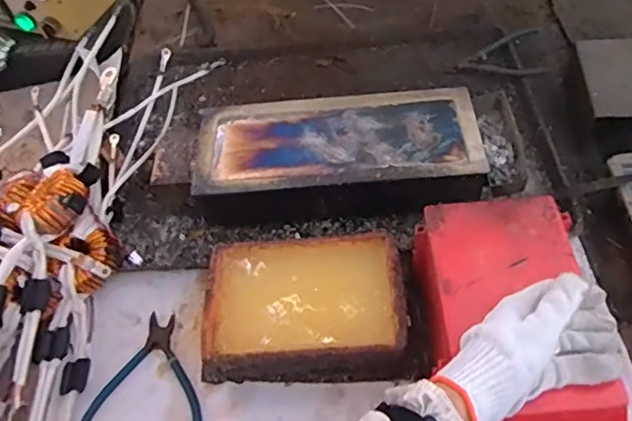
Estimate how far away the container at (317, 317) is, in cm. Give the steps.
Edge pixels: (202, 308), (406, 308)
Actual size ≈ 21.7 cm
Size in pixels = 406 - 202 = 204 px
Focal length ≈ 560 px
Distance from the camera = focal length * actual size / size in pixels = 560 * 21.7 / 204 = 59.6 cm
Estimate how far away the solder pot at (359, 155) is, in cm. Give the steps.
Edge pixels: (191, 174), (485, 151)
Actual size ≈ 37.5 cm
Size in pixels = sqrt((485 - 191)^2 + (174 - 151)^2) = 295 px
Distance from the camera = focal length * actual size / size in pixels = 560 * 37.5 / 295 = 71.2 cm
